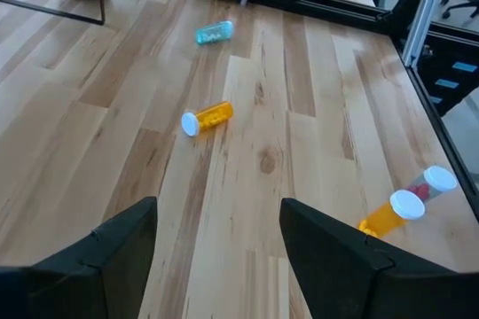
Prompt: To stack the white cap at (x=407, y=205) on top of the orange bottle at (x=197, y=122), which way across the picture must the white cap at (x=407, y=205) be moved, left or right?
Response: Left

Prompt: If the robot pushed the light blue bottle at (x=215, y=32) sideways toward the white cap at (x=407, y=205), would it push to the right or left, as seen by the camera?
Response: Right

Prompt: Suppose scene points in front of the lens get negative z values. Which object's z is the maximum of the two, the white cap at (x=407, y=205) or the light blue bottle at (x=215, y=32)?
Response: The white cap

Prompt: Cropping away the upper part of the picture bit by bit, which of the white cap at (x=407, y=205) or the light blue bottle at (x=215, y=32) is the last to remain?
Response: The white cap

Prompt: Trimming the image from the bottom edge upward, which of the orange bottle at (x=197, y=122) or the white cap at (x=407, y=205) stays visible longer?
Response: The orange bottle

